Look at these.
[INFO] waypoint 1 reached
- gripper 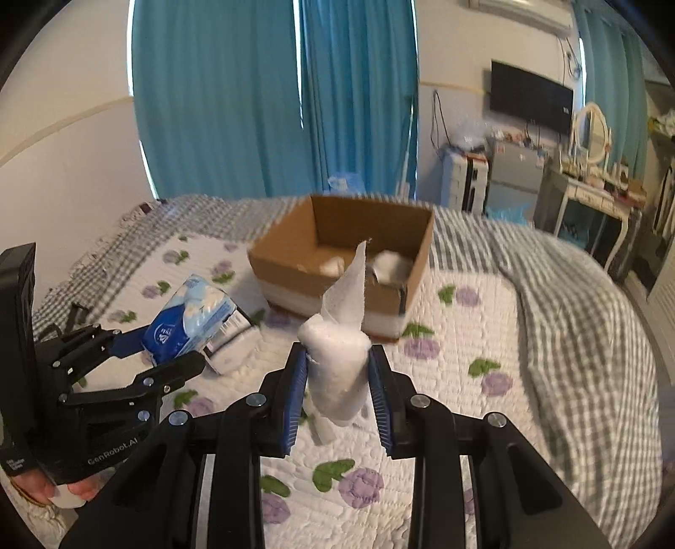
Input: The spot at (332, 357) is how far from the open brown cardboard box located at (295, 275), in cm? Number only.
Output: 22.0
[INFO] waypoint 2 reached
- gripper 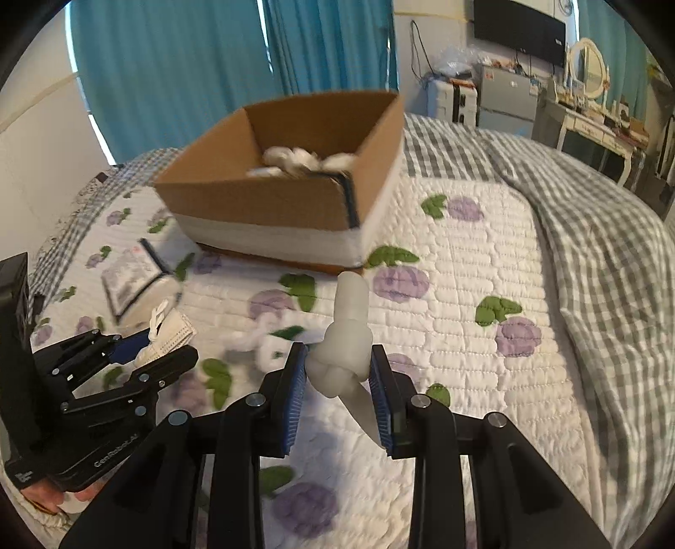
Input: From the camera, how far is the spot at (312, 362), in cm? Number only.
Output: 11.0
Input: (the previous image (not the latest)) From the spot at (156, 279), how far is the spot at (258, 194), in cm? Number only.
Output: 126.9
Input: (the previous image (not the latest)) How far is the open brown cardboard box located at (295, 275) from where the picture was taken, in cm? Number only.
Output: 31.7
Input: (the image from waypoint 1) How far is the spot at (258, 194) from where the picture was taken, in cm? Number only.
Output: 160.2
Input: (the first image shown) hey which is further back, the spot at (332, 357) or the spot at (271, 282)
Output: spot at (271, 282)
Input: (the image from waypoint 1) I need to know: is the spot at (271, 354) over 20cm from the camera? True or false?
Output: true
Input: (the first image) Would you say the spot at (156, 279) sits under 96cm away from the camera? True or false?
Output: true
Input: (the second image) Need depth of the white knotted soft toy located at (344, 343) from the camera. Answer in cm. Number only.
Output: 11.4
